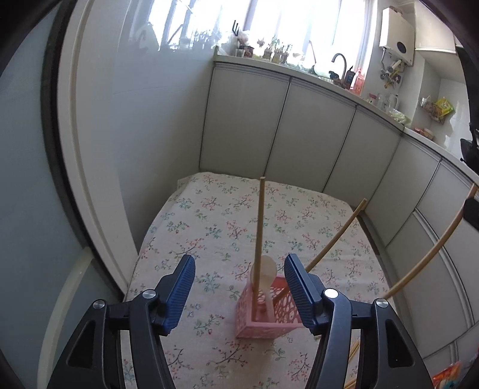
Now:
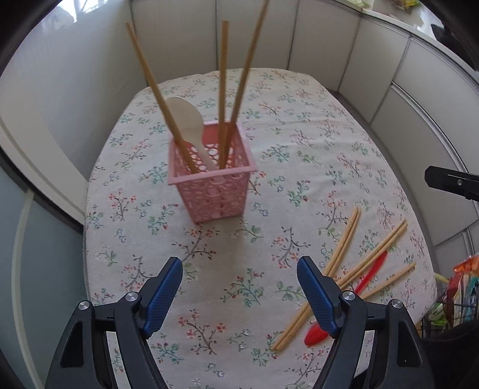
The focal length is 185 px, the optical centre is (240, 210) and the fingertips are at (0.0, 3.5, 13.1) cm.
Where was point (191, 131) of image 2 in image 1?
[265, 277]
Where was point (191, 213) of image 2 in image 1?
[236, 330]
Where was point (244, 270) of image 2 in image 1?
[265, 378]
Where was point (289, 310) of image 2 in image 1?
out of view
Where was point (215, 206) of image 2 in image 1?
[258, 332]
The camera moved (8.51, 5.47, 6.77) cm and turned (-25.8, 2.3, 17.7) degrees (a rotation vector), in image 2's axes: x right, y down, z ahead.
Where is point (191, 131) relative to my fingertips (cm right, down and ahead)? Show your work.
Match in image 1: (265, 277)
Lens distortion: too large to triangulate
Depth ≈ 17.2 cm
Right of the camera ≈ -5.0 cm
Down from the camera ≈ -8.1 cm
Offset = (right, down, depth) − fingertips = (-5.0, -8.1, 17.2) − (0.0, 3.5, 13.1) = (-5.0, -11.6, 4.1) cm
Between the fingers? no
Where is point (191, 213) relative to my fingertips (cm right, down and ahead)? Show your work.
Match in image 1: (236, 330)
Lens distortion: too large to triangulate
Depth ≈ 21.1 cm
Right of the camera ≈ -5.8 cm
Down from the camera ≈ 0.3 cm
Offset = (right, down, depth) − fingertips = (-5.8, 0.3, 21.1) − (0.0, 3.5, 13.1) = (-5.8, -3.2, 8.0) cm
Between the fingers? no
